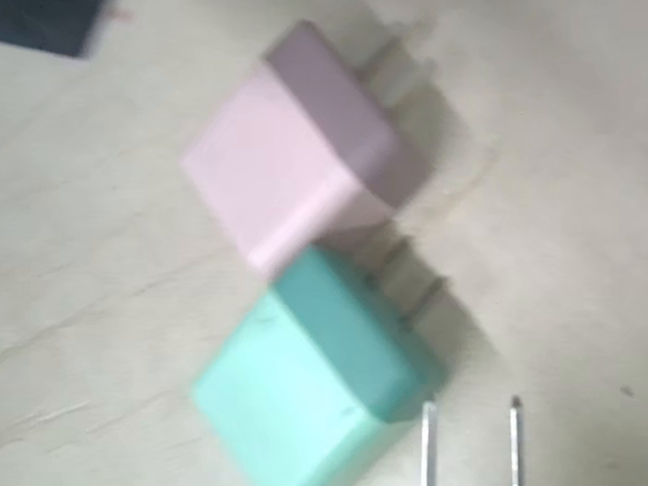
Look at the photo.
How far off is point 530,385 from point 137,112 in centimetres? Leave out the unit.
14.1
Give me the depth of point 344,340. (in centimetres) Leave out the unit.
13.5
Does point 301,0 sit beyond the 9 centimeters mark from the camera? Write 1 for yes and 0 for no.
1
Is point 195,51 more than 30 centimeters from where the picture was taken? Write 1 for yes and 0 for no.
0
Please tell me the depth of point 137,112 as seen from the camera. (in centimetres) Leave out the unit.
21.1
